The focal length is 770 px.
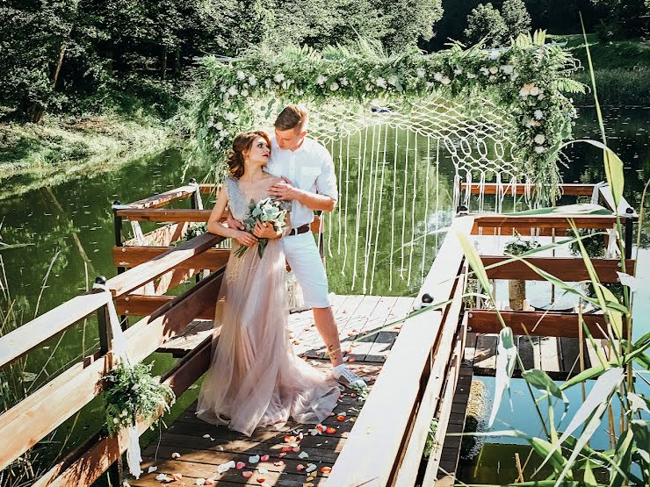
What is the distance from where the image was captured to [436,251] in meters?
11.8

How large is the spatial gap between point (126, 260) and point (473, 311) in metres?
2.68

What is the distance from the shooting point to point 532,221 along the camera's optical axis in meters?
5.35

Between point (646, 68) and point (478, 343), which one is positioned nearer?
point (478, 343)

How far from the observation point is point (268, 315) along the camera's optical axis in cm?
410

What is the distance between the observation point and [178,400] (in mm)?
6820

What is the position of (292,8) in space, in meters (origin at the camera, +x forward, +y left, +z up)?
(33.39, 1.39, 10.18)

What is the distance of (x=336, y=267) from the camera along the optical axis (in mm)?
11042

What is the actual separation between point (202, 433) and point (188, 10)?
24.9 meters

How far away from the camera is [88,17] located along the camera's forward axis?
2437 centimetres

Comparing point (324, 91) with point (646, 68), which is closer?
point (324, 91)

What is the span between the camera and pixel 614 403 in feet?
11.2

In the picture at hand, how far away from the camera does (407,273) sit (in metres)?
10.7

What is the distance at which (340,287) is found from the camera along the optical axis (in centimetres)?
993

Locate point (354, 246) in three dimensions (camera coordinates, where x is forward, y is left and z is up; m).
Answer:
(11.94, -0.45, -0.04)

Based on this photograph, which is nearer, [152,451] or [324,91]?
[152,451]

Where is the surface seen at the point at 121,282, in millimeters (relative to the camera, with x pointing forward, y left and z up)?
(3455, 910, -177)

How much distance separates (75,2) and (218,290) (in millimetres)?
21064

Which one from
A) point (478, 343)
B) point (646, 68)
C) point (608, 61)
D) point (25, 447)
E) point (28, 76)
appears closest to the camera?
point (25, 447)

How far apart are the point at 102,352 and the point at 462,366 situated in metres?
2.73

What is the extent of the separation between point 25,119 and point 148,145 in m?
4.11

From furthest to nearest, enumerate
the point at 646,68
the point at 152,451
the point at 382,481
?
the point at 646,68, the point at 152,451, the point at 382,481

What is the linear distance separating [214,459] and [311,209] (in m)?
1.42
